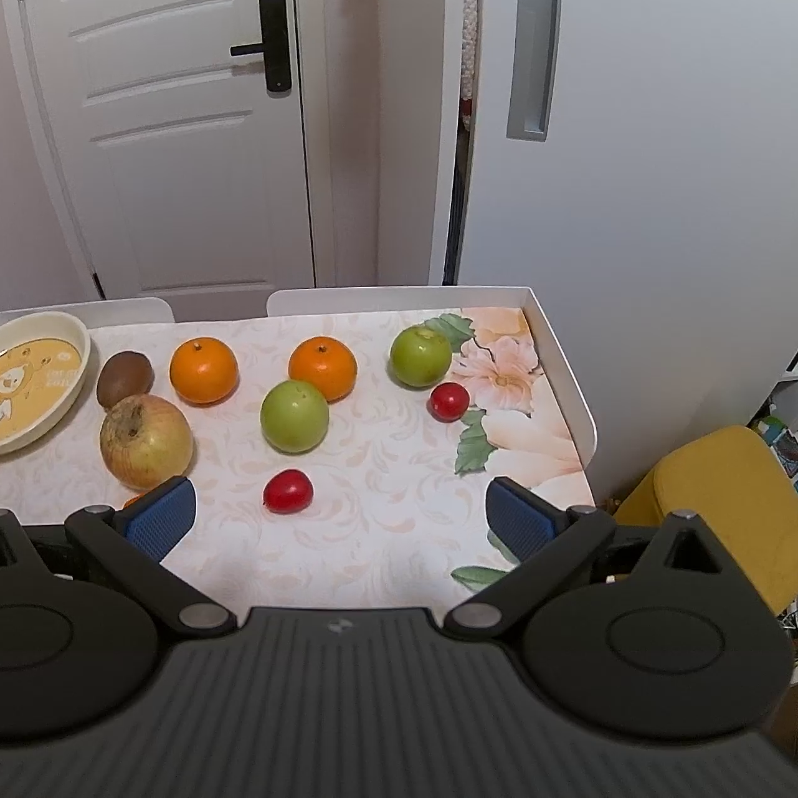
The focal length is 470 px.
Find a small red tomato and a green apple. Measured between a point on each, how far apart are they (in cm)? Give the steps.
Small red tomato: at (288, 493), depth ≈ 32.1 cm
Green apple: at (295, 408), depth ≈ 34.6 cm
Offset in the image plane ≈ 5.9 cm
Depth offset = 34.6 − 32.1 = 2.5 cm
Straight-line distance = √(offset in the image plane² + depth offset²) = √(5.9² + 2.5²) = 6.4 cm
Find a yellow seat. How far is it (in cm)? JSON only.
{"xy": [724, 476], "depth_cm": 65.5}
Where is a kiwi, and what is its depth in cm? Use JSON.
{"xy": [126, 374], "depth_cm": 39.7}
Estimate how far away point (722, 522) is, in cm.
59.3
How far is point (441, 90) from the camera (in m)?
0.381
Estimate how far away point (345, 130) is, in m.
1.134
